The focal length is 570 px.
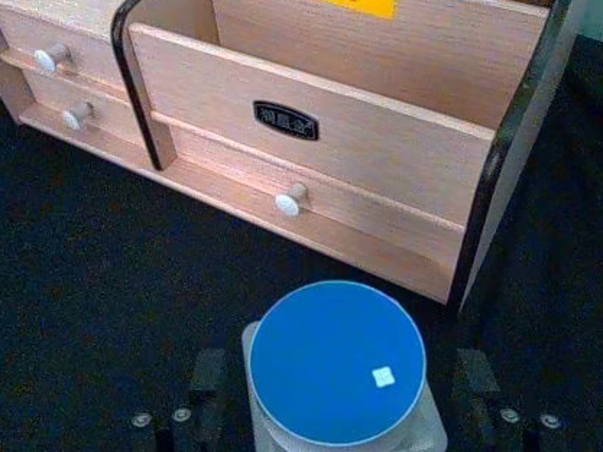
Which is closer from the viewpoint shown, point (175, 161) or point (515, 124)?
point (515, 124)

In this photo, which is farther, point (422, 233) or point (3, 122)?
point (3, 122)

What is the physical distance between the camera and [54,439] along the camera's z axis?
222 mm

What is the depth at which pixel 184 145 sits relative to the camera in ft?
0.947

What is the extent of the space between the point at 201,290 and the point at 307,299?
0.287ft

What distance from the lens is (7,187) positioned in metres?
0.308

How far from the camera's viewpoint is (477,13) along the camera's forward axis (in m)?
0.211

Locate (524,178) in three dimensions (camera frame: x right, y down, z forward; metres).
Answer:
(0.113, -0.024, 0.286)

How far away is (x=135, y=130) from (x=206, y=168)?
4.4 centimetres

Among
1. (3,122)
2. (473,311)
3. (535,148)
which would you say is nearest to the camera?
(473,311)

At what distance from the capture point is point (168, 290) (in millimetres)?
260

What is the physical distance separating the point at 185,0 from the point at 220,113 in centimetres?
6.3

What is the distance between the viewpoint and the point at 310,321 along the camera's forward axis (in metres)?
0.181

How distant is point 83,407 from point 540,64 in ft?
0.699

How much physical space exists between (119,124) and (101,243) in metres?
0.068

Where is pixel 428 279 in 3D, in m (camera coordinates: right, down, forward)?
(0.054, 0.023, 0.244)

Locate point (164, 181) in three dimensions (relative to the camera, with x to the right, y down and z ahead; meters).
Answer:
(-0.071, -0.024, 0.296)

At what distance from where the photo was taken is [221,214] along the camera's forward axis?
0.287 m

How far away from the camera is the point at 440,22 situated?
0.222m

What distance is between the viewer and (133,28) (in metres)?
0.237

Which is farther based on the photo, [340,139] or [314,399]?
[340,139]

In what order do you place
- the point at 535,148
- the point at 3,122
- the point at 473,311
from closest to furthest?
the point at 473,311 < the point at 535,148 < the point at 3,122

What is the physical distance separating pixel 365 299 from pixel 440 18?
4.64 inches
